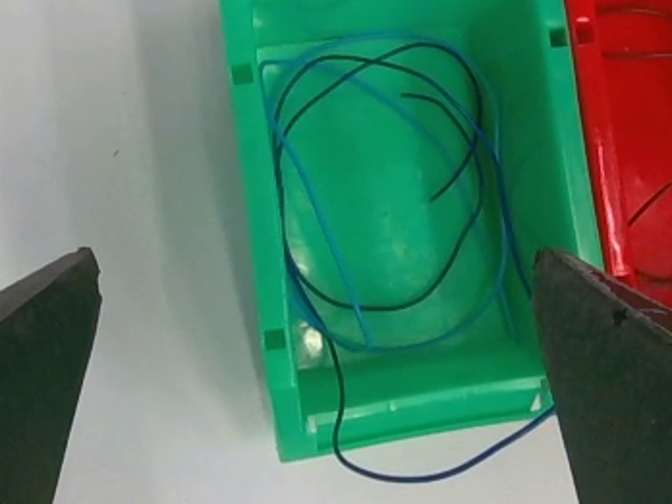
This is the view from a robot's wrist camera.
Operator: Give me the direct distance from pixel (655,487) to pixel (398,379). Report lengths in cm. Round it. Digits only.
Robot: 21
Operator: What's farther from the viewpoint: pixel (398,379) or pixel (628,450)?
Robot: pixel (398,379)
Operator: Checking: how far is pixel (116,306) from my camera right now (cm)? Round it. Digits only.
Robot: 32
